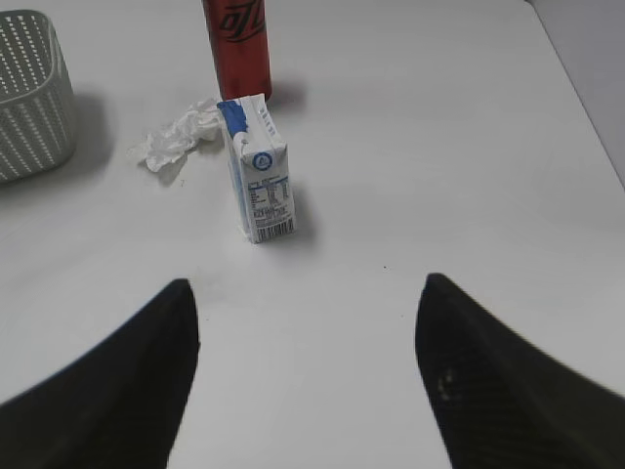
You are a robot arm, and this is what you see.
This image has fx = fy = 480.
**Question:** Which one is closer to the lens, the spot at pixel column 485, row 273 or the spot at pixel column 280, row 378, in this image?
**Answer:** spot at pixel column 280, row 378

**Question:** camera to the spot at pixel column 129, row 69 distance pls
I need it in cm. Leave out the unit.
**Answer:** 54.7

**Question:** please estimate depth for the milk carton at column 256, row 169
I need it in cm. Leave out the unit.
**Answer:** 33.1

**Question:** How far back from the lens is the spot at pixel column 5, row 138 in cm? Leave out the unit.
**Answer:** 38.8

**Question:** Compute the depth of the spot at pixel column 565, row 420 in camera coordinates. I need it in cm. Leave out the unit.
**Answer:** 6.3

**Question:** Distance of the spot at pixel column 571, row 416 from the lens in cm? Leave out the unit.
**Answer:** 6.4

